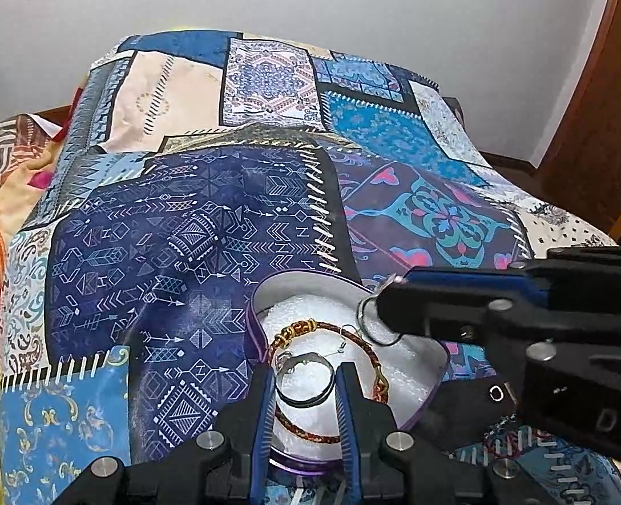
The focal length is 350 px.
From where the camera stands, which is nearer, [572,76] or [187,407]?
[187,407]

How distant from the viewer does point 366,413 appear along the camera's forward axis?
8.9 cm

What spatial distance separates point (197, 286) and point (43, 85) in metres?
1.50

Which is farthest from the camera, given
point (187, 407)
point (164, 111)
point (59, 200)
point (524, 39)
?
point (524, 39)

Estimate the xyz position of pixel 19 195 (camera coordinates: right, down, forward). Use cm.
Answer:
(-36.7, -8.4, 32.8)

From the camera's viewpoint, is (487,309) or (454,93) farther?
(454,93)

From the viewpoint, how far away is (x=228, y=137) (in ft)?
1.30

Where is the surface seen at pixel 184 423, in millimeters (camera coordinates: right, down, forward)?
(-59, 79, 143)

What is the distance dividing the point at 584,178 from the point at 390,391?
7.012 feet

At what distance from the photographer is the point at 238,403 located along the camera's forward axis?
95 mm

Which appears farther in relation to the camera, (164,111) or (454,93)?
(454,93)

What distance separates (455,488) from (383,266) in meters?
0.19

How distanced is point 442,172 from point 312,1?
3.564ft

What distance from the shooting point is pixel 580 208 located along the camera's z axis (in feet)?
5.20

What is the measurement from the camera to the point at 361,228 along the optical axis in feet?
0.84

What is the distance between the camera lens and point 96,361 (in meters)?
0.16

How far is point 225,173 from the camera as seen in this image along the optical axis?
247mm

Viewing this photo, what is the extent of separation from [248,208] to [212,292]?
70mm

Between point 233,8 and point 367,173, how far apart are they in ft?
4.03

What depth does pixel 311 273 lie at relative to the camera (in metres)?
0.18

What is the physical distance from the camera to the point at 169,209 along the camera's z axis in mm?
222

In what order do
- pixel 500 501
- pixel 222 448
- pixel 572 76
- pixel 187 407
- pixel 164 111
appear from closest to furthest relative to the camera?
pixel 500 501 < pixel 222 448 < pixel 187 407 < pixel 164 111 < pixel 572 76

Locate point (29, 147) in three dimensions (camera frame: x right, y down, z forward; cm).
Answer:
(-66.7, -27.3, 61.5)
